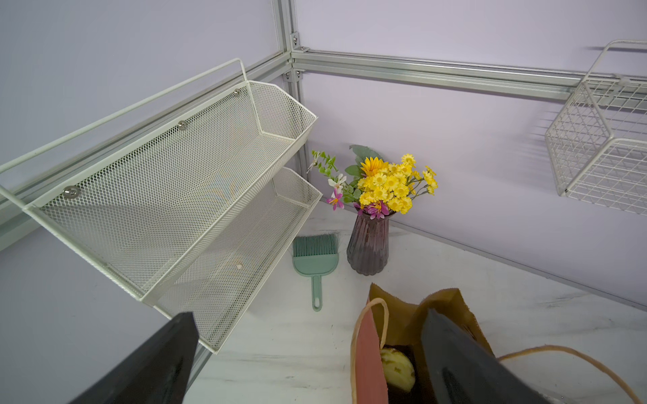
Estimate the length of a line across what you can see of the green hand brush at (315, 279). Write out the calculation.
Physical size ≈ 18.7 cm
Endpoints: (314, 235), (317, 311)
Size in pixels = √((317 - 314)² + (311 - 235)²) = 76 px
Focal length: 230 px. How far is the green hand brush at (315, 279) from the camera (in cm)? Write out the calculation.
Depth = focal length × physical size / size in pixels = 230 × 18.7 / 76 = 56.6 cm
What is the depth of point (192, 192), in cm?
36.1
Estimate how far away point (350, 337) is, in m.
0.476
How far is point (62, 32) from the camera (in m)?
0.225
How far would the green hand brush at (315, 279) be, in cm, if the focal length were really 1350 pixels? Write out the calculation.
Depth = focal length × physical size / size in pixels = 1350 × 18.7 / 76 = 332.2 cm
